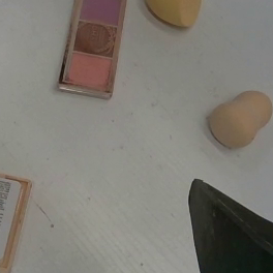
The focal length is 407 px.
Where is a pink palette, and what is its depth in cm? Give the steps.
Position in the image: (91, 40)
Opposite edges: (68, 37), (118, 46)
Size in the image = √((118 − 68)² + (46 − 37)²) = 51 px
True size ≈ 4.4 cm
Depth = focal length × true size / size in the image = 407 × 4.4 / 51 = 35.1 cm
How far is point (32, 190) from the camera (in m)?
0.311
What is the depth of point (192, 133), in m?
0.340
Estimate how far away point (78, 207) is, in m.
0.311
